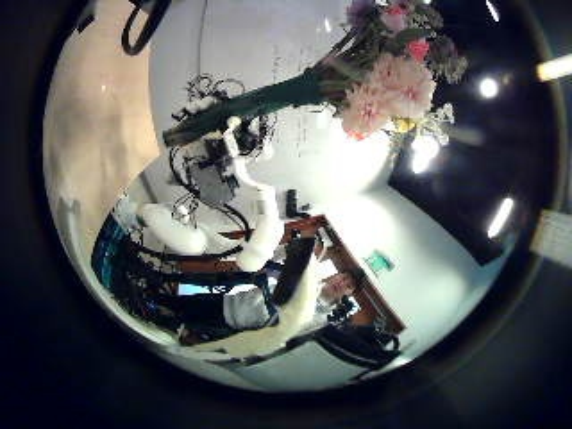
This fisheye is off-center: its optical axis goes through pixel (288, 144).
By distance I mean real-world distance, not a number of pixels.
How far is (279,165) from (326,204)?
1.07 m

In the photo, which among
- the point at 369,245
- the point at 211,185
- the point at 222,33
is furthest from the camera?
the point at 369,245

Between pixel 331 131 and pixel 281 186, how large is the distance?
0.84m

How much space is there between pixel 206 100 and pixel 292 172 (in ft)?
4.51

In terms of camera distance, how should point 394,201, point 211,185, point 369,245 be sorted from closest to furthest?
point 211,185 → point 369,245 → point 394,201

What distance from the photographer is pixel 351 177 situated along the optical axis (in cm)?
184.5

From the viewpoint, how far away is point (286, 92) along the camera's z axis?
17.8 centimetres

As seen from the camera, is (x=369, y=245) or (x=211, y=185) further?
(x=369, y=245)

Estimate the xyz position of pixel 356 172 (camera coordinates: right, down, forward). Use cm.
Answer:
(100.6, 40.5, 183.5)

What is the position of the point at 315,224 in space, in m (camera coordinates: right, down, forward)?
(0.387, 1.118, 1.716)

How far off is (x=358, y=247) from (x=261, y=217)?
5.204 ft

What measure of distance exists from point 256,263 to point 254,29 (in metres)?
1.42

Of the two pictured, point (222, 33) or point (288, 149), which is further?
point (288, 149)

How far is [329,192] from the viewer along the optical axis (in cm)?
180.8

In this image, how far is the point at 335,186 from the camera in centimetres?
180.1

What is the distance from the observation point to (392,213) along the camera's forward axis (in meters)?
1.63

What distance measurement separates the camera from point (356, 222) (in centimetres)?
158.4

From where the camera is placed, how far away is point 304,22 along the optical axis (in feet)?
3.10

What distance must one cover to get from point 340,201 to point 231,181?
2173mm

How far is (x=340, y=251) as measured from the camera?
4.112ft

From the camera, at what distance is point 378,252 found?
1088 mm

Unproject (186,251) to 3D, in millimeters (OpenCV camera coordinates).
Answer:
(-282, 296, 250)
